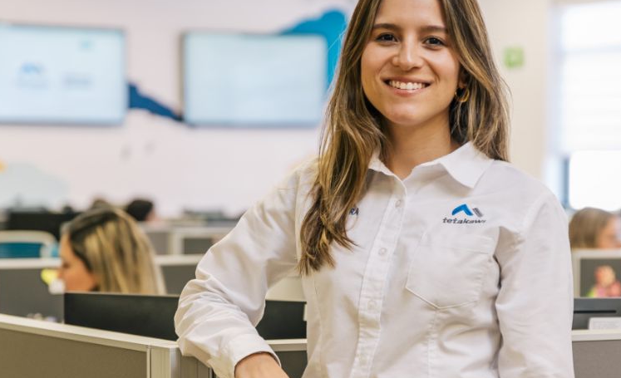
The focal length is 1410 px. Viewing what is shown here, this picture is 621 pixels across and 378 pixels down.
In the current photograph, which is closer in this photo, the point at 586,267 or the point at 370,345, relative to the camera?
the point at 370,345

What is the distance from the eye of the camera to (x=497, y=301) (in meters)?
1.60

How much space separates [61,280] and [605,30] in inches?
303

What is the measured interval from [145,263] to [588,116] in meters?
7.98

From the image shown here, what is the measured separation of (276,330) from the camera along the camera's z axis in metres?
2.17

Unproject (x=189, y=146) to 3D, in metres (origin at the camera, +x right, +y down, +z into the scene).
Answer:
(-0.99, -0.35, 11.64)

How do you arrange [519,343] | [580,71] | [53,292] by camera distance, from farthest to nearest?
[580,71] > [53,292] > [519,343]

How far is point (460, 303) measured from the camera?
5.24 feet

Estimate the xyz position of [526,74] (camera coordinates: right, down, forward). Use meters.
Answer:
(1.75, -0.93, 11.45)

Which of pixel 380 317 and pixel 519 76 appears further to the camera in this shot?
pixel 519 76

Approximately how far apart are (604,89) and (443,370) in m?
9.58

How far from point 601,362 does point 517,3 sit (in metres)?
9.72

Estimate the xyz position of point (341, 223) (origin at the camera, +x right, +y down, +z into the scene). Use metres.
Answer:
(0.04, 0.04, 1.66)

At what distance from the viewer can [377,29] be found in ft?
5.52

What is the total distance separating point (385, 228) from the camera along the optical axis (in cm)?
165

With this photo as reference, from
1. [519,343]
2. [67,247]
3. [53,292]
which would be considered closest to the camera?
[519,343]

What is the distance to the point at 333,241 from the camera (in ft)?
5.43

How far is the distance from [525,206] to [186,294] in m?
0.44

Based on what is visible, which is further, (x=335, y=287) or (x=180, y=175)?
(x=180, y=175)

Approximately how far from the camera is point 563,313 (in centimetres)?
159

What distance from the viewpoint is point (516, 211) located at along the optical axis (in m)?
1.61

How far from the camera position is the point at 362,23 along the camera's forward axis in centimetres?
170

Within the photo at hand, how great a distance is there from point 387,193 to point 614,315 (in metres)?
0.78
